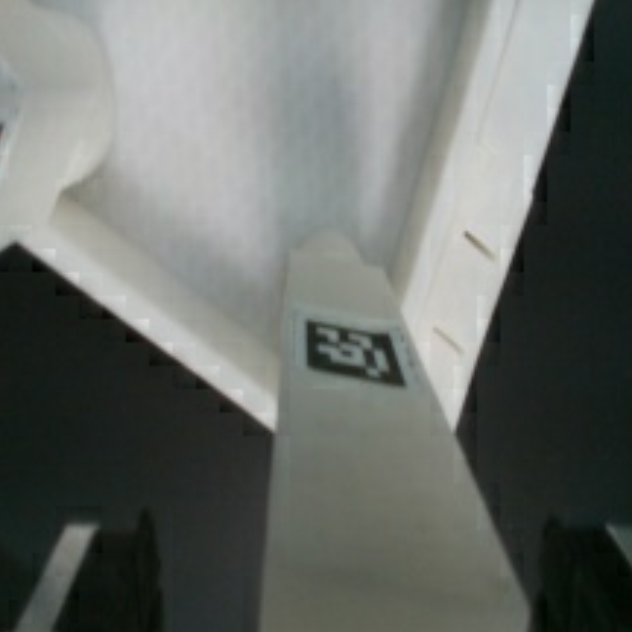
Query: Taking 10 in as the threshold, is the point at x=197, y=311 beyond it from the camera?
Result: No
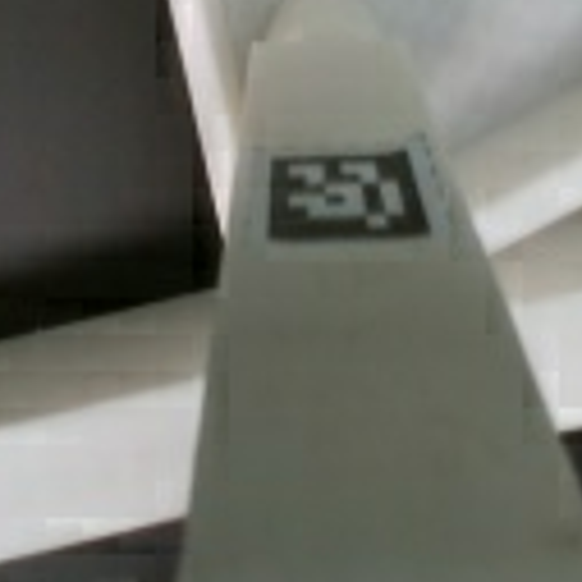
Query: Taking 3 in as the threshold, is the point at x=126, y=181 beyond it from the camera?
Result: Yes
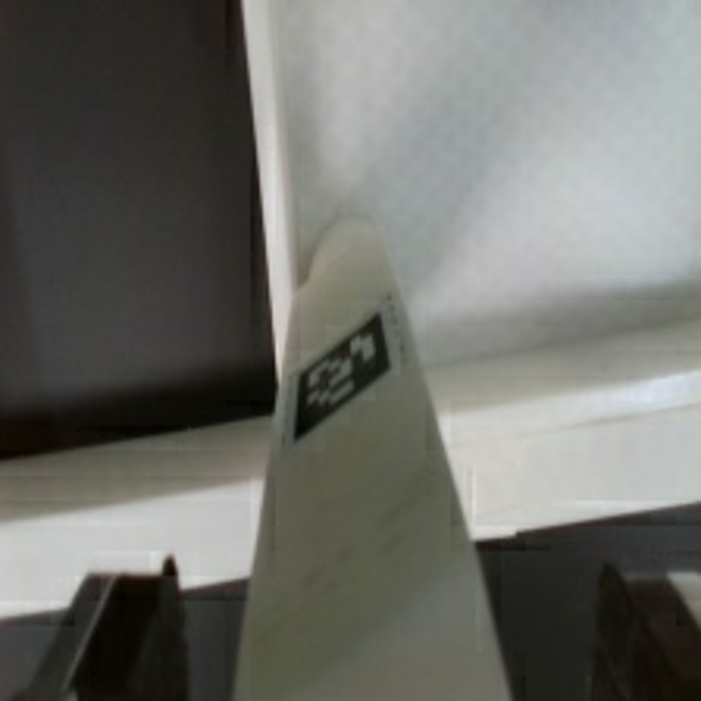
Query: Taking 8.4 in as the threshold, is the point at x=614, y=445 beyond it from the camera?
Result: No
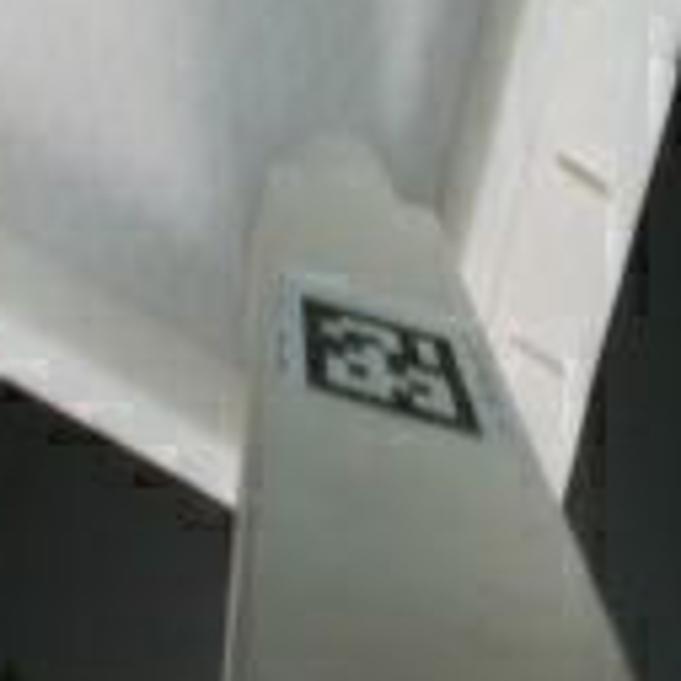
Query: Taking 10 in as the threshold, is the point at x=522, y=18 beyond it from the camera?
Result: No
